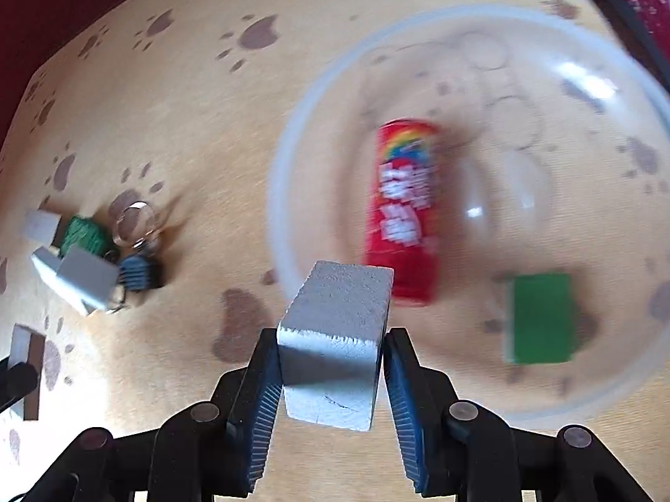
Question: Cropping steadily from the left border, which object starts losing pixels first: the red candy tube or the green-and-white block at (541, 318)?
Answer: The red candy tube

Question: Dragging both straight at the camera, does the grey stone block at (335, 349) reach it before the red candy tube?
Answer: Yes

Question: Suppose a caption reads 'the red candy tube appears on the right side of the green-and-white block at (541, 318)'. Is the caption in error?
Answer: Yes

Question: Using a depth slice that isolates whichever of the grey stone block at (335, 349) and the red candy tube is nearer, would the slice exclude the red candy tube?
Answer: Yes

